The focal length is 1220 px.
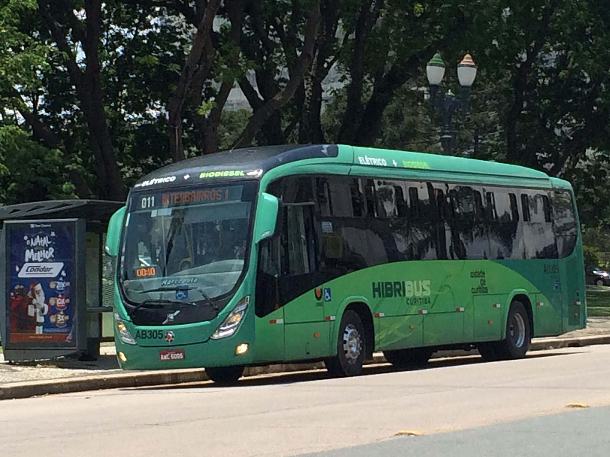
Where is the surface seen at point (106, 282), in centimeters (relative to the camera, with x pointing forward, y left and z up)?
(2098, 340, -93)

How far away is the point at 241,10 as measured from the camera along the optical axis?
108ft

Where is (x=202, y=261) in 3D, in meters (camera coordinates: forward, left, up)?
(16.90, 1.42, -0.46)

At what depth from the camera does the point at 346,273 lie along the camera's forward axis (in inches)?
725

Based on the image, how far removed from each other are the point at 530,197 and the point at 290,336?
791 centimetres

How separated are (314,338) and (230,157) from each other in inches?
115

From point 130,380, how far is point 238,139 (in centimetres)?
1400

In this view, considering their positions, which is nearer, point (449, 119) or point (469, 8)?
point (449, 119)

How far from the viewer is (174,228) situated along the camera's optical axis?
56.8ft

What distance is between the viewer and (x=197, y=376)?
19.1m

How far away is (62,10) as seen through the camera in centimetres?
3343

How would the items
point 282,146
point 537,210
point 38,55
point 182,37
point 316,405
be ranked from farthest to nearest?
point 182,37 → point 38,55 → point 537,210 → point 282,146 → point 316,405

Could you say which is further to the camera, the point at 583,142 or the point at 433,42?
the point at 583,142

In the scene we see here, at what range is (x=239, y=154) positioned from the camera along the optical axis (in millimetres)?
18019

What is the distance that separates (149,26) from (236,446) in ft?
104

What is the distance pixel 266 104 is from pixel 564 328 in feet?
34.7

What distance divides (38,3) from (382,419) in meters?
23.2

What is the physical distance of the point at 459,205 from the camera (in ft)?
69.9

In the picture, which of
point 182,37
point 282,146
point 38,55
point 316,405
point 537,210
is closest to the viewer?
point 316,405

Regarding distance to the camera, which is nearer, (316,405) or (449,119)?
(316,405)

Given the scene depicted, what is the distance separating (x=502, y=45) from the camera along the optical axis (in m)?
36.7

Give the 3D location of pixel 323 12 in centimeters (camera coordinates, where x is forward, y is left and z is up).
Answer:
(3565, -53, 630)

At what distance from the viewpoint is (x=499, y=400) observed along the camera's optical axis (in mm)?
13368
